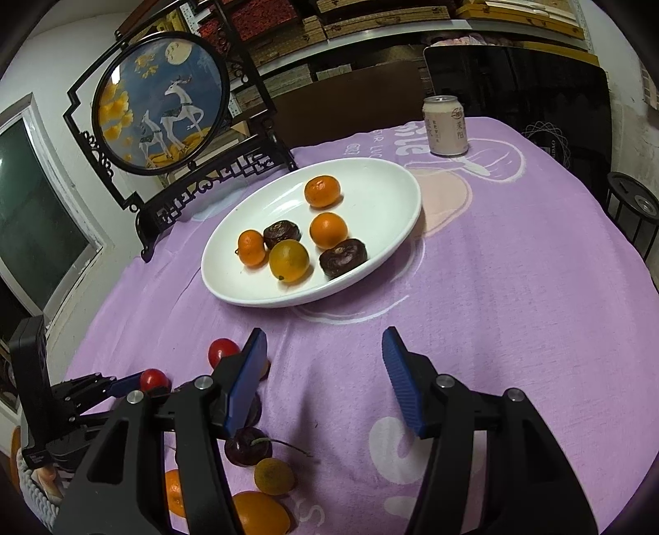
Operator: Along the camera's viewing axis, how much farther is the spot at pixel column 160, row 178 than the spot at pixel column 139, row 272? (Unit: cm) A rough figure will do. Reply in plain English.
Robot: How much farther the spot at pixel column 160, row 178 is than the spot at pixel column 139, row 272 from the camera: 82 centimeters.
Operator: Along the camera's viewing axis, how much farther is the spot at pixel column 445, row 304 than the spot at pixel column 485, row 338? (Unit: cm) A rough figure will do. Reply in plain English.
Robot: How much farther the spot at pixel column 445, row 304 is than the spot at pixel column 485, row 338 from the camera: 3 centimeters.
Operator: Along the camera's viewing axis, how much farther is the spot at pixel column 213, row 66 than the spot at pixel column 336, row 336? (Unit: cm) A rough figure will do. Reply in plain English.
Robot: How much farther the spot at pixel column 213, row 66 is than the spot at pixel column 336, row 336 from the camera: 13 centimeters.
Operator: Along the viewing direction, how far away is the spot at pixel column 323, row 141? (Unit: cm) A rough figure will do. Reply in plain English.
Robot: In camera coordinates, the spot at pixel column 323, row 141 has a depth of 105 centimeters.
